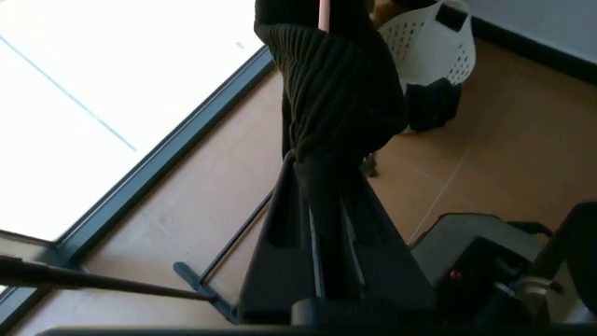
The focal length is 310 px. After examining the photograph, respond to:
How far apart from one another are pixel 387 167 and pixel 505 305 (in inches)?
23.73

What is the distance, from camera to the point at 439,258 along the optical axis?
0.865 m

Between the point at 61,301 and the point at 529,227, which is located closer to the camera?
the point at 529,227

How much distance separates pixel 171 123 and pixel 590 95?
185.2 centimetres

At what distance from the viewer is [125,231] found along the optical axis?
1.252 meters

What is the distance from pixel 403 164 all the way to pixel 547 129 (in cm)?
62.3

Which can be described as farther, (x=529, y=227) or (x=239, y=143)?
(x=239, y=143)

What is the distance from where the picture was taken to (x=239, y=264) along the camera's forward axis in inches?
45.86

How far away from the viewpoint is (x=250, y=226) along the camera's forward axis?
1.219 metres

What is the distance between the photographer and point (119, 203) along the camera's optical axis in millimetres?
1266

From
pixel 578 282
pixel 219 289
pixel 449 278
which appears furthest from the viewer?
pixel 219 289

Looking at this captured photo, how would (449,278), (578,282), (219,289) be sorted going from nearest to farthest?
1. (578,282)
2. (449,278)
3. (219,289)

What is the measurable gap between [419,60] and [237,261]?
112.7 centimetres

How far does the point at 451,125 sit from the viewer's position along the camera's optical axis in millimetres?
1290

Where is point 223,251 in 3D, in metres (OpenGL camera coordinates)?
(-0.282, -0.326, -1.179)

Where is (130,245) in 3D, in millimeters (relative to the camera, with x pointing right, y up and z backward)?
(-674, -318, -1223)

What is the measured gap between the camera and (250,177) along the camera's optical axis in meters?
1.302

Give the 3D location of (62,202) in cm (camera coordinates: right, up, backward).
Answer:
(-93.6, -13.8, -120.1)

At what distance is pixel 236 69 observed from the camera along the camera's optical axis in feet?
4.929

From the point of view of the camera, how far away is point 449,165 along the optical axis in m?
1.219

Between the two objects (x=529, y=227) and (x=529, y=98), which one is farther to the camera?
(x=529, y=98)

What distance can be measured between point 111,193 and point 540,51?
1998mm

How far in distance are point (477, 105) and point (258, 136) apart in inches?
38.35
